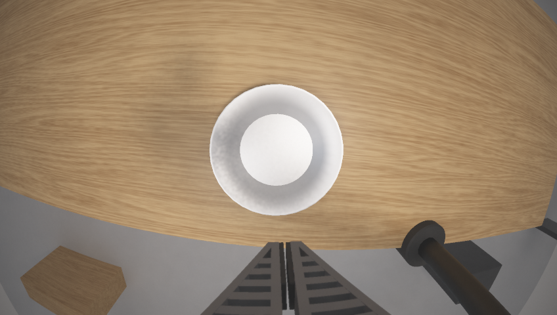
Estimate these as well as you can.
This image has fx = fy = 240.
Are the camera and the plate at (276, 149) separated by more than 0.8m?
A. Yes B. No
B
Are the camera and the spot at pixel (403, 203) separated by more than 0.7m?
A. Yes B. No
B
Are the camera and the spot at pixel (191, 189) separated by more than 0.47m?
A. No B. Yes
A
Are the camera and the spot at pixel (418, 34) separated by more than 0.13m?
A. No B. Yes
B
